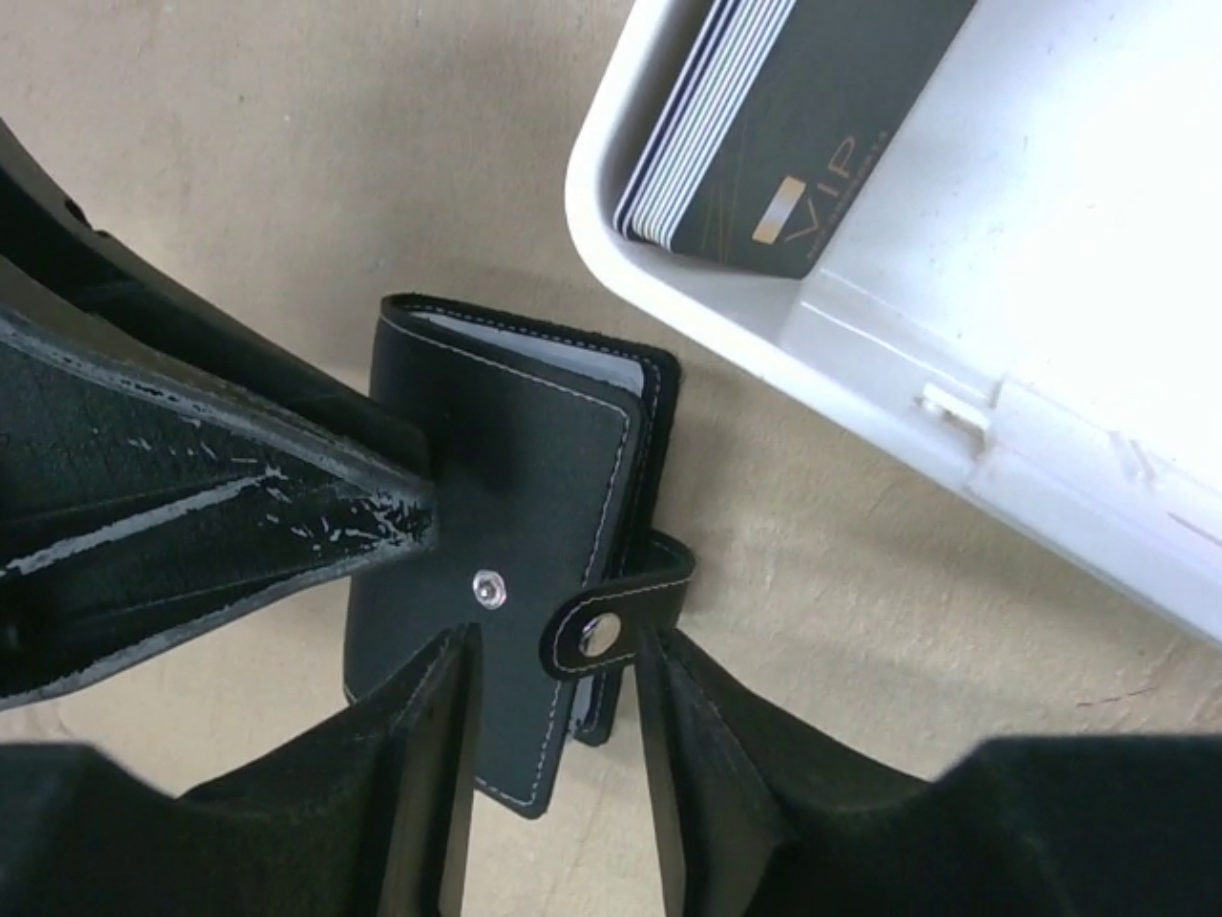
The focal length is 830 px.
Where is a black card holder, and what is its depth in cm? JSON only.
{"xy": [537, 402], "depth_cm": 17.0}
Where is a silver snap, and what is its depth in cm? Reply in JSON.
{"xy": [487, 581], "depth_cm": 18.3}
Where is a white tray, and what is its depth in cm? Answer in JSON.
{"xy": [1072, 323], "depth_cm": 14.6}
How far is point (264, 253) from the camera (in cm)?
22.8
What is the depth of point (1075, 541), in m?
0.098
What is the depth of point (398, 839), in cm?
8.8
